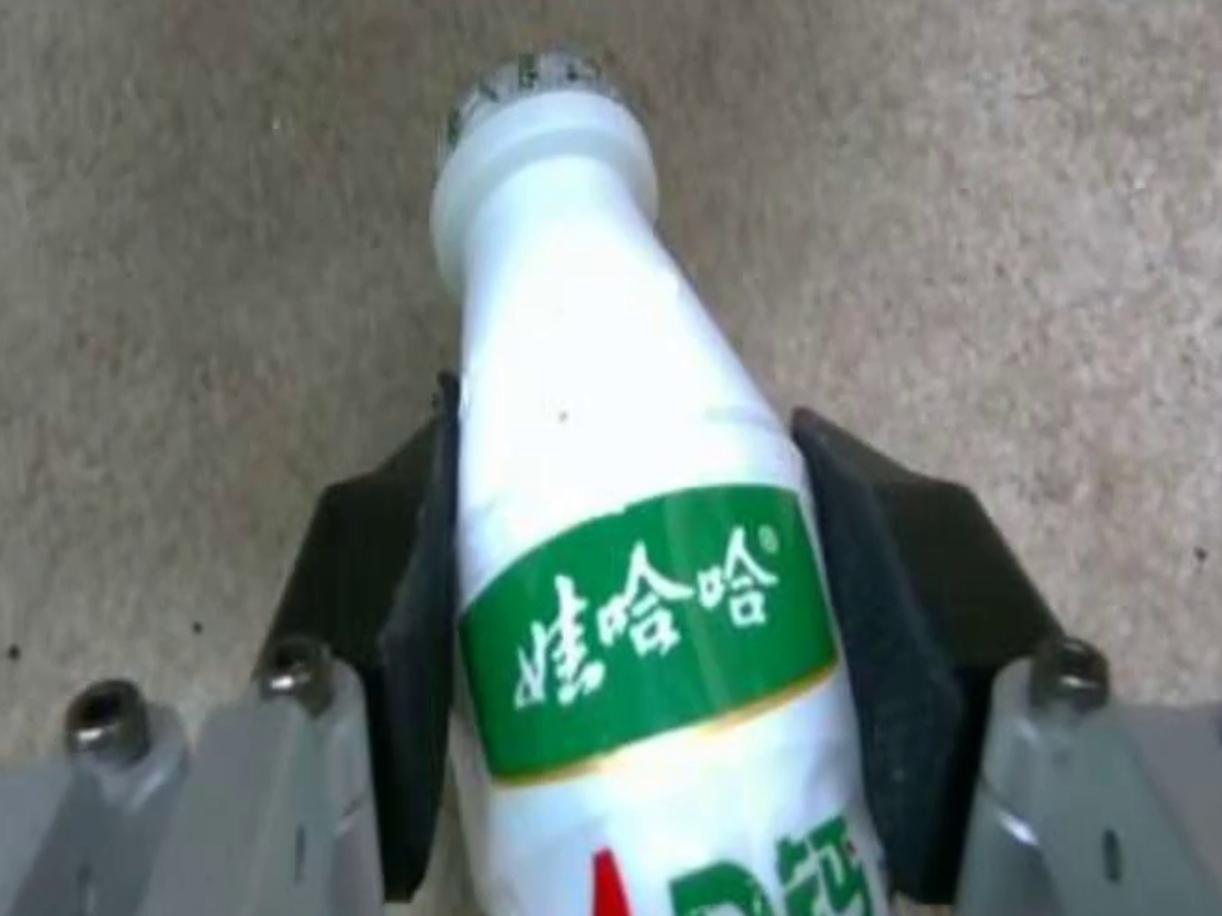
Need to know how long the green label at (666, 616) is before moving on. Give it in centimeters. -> I'd put the green label at (666, 616) at 4.0 cm.
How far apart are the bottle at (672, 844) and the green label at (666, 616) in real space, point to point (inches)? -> Estimated: 0.7 in.
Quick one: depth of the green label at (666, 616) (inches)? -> It's 3.8 in away.
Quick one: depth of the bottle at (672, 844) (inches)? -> Estimated at 3.6 in.
